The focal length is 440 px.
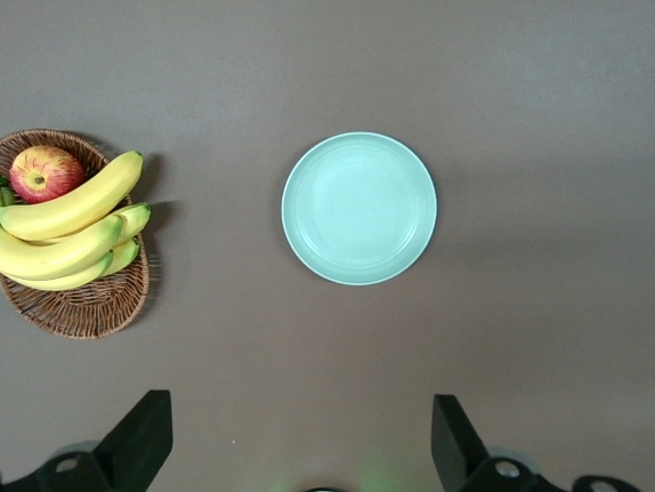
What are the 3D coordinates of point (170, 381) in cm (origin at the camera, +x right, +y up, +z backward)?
(-23.5, -20.3, -65.9)

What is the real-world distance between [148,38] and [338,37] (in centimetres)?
23.1

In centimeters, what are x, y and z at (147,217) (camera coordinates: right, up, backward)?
(-22.0, 3.5, -54.2)

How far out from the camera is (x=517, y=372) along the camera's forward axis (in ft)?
2.136

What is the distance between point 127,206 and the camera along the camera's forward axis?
0.560 m

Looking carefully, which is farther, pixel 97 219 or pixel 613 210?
pixel 613 210

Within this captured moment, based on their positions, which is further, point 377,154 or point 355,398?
point 355,398

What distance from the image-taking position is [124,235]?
532 mm

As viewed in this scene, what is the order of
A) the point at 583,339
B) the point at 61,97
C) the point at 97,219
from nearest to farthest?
the point at 97,219 → the point at 61,97 → the point at 583,339

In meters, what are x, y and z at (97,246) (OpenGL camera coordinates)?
(-0.264, 0.000, -0.507)

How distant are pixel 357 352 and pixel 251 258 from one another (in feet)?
0.674

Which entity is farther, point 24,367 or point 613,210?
point 24,367

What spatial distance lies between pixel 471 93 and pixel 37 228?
0.545 metres

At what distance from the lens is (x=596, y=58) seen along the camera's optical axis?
544 millimetres

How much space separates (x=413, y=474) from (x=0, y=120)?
776mm

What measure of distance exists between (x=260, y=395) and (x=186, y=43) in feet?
1.618

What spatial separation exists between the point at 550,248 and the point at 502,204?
94 millimetres

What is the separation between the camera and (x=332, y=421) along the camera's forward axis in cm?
67.4

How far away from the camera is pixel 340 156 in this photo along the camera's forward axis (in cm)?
57.0

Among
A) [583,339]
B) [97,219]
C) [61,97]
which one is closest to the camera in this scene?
[97,219]

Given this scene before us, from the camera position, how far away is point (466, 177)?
0.582 meters

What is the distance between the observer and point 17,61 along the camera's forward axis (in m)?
0.548

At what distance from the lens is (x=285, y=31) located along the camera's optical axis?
0.539m
